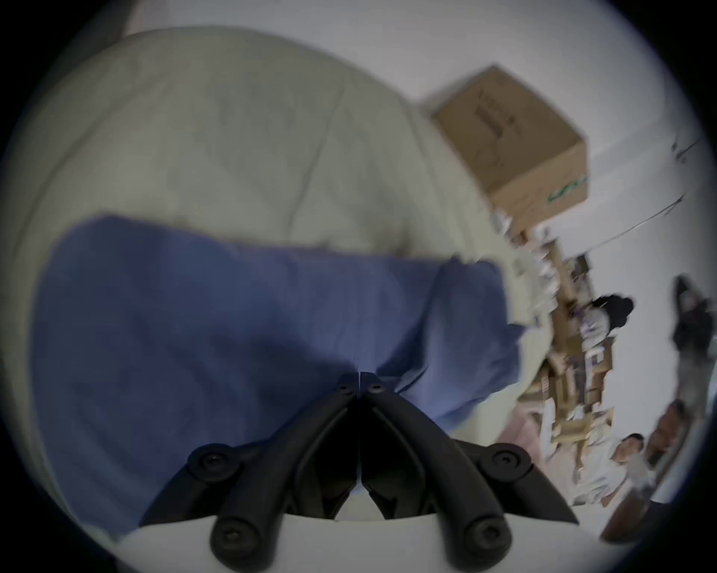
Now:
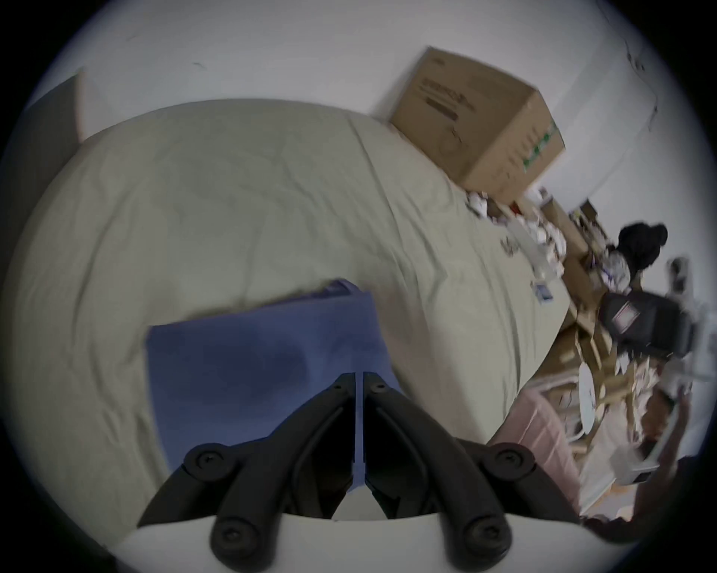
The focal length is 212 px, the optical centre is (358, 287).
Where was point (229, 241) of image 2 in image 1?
[284, 152]
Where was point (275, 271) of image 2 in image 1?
[336, 203]
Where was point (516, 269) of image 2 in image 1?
[518, 291]
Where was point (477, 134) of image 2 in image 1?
[516, 157]
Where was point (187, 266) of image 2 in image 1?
[224, 159]
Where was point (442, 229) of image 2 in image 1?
[474, 230]
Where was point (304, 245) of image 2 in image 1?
[367, 189]
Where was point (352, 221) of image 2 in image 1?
[409, 188]
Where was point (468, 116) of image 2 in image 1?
[513, 139]
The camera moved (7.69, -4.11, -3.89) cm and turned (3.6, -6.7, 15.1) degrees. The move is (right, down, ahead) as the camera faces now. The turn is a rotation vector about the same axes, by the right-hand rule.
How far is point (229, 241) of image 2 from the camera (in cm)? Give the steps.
Same point in image 1: (284, 152)
Lens distortion: too large to triangulate
Depth ≈ 22.1 cm
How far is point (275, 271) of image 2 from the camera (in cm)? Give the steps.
Same point in image 1: (336, 203)
Lens distortion: small
Corrected for the turn = (336, 203) rotated by (-3.6, 6.7, -15.1) degrees = (342, 224)
Shift in x = 342 - 275 = 67 px
Pixels from centre = 342 - 358 = -16 px
Depth = (focal length × move right - pixels from centre × move ahead) / shift = (212 × 7.69 - (-16) × (-3.89)) / 67 = (1630.28 - 62.24) / 67 = 1568.04 / 67 = 23.4 cm
